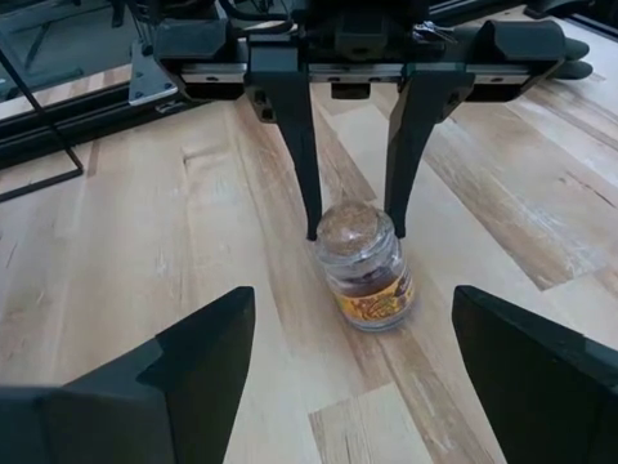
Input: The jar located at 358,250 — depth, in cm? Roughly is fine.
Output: 19 centimetres.
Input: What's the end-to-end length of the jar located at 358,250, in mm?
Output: I make the jar located at 358,250 about 68 millimetres.
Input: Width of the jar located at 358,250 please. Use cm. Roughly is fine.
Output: 4 centimetres, roughly.
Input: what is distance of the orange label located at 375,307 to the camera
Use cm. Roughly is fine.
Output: Roughly 20 centimetres from the viewpoint.
